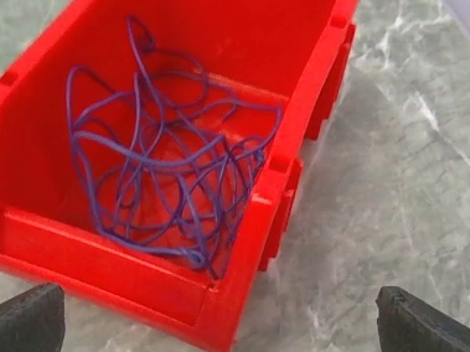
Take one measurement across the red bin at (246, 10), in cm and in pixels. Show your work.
Physical size: about 12.3 cm
Edges: (11, 64), (300, 174)
Apparent size = sqrt((300 - 11)^2 + (174 - 64)^2) = 309 px
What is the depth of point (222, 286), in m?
0.200
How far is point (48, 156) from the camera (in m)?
0.243
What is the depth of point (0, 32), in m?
0.341
